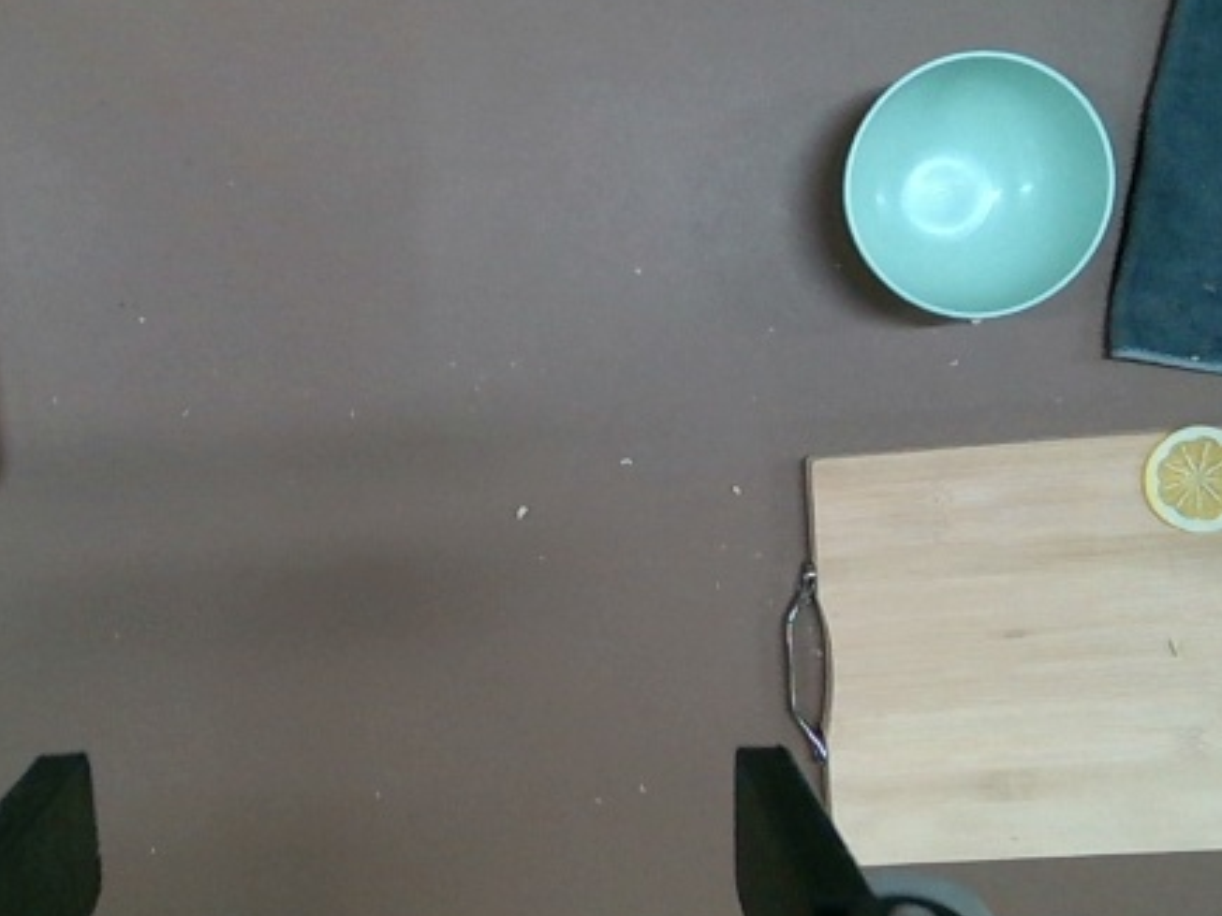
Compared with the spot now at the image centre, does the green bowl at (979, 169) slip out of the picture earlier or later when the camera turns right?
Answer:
later
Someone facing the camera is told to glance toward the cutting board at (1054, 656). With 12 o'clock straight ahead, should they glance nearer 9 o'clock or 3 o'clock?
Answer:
9 o'clock
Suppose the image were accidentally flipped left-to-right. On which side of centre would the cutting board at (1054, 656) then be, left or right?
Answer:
left
